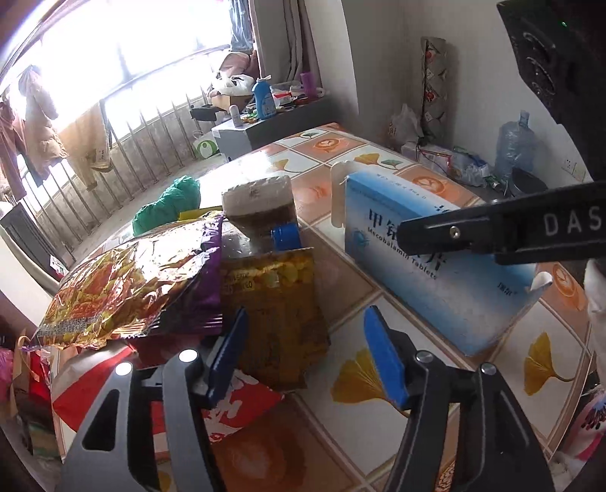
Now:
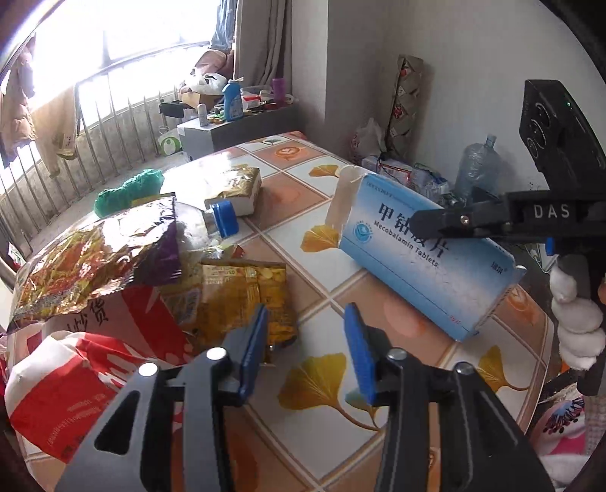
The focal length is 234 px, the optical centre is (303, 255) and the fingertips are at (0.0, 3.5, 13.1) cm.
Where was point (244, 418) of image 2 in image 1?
[295, 412]
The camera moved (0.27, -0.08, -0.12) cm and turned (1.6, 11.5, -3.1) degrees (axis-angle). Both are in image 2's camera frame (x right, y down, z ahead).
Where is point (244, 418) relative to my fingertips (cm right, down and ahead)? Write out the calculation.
Match in image 1: (295, 412)
Lens distortion: too large to triangulate
Estimated depth ≈ 11.4 cm
Right of the camera ≈ -3.6 cm
Down from the camera ≈ 10.0 cm
Offset = (right, down, depth) - fingertips = (-3.6, 10.0, 11.4) - (0.0, 3.5, 13.1) = (-3.6, 6.5, -1.7) cm
Would closing now pinch that exact spot? no
